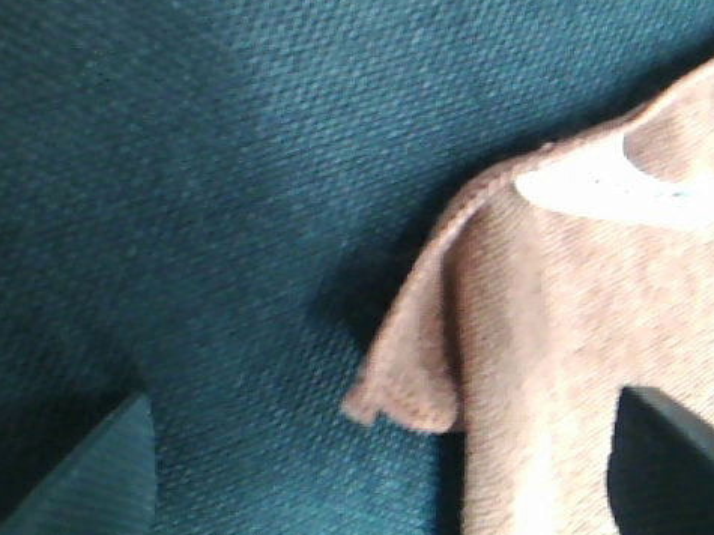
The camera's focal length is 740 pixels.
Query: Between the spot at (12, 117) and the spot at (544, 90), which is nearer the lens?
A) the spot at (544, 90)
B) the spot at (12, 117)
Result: B)
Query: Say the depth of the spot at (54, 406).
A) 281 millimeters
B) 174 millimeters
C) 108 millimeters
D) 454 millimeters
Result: C)
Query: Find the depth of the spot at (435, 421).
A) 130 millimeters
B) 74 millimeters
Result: A)
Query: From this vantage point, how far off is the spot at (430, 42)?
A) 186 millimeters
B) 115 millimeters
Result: B)
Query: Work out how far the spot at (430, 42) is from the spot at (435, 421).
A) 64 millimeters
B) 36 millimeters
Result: A)
